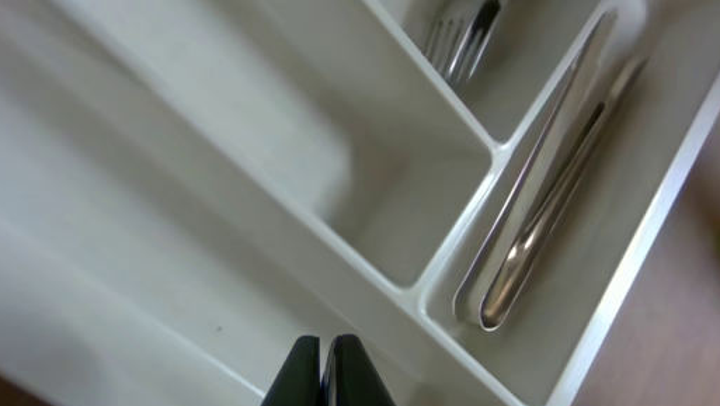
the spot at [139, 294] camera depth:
18.2 centimeters
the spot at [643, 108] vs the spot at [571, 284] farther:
the spot at [643, 108]
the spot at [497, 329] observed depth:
25.4 centimeters
